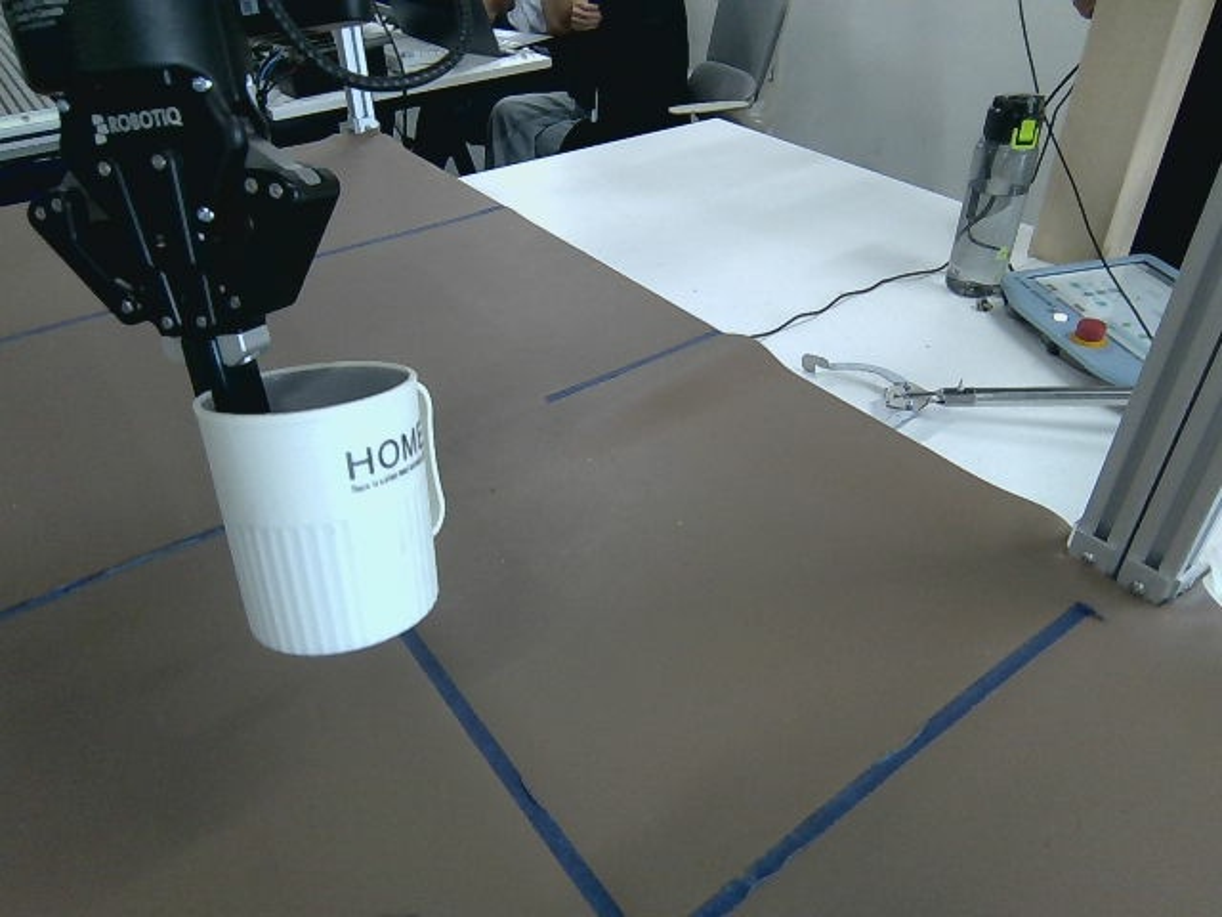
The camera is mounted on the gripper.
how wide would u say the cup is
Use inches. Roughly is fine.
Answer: about 4 inches
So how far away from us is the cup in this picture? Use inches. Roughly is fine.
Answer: about 13 inches
